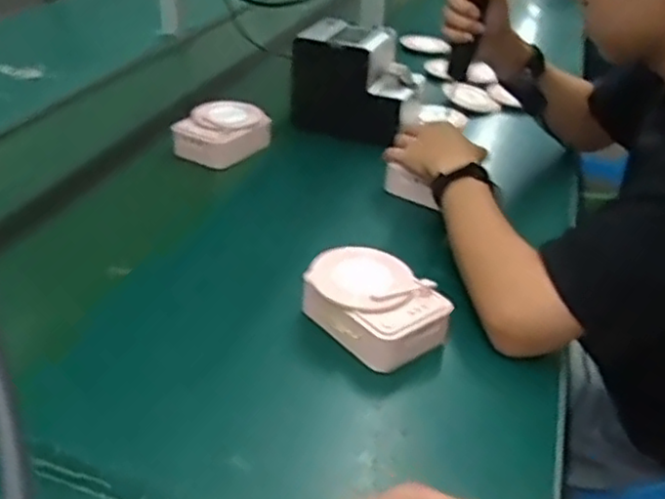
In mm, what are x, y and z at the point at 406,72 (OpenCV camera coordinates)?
(113, -270, 1066)

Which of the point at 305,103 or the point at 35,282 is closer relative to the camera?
the point at 35,282

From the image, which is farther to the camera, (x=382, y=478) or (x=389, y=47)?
(x=389, y=47)

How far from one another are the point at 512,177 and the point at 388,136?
0.207m

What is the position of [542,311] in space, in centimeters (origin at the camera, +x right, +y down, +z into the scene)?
(19.2, 5.6, 64.0)

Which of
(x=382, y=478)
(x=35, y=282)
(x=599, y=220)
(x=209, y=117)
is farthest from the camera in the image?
(x=209, y=117)

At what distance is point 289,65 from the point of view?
1.059 meters

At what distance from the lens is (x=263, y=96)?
107.1 cm

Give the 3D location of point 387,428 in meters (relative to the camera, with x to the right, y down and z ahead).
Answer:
(0.047, 0.152, 0.592)

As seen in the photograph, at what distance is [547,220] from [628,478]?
39.5cm

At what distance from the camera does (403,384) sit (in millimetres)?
652

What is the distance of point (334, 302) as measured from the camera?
0.656 m

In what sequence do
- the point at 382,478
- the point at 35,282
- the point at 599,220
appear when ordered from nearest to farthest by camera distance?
the point at 382,478 → the point at 599,220 → the point at 35,282

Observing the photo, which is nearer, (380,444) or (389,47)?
(380,444)

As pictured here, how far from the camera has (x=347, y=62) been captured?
100.1 centimetres

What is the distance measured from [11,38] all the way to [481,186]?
98.7 cm

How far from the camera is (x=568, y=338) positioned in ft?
2.097

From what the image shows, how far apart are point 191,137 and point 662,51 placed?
1.996 feet

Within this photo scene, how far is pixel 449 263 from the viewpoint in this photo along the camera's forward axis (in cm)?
79.7

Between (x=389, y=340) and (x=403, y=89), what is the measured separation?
1.758 feet

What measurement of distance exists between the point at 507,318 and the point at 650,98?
0.310m

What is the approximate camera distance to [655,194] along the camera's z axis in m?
0.610

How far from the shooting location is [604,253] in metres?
0.656
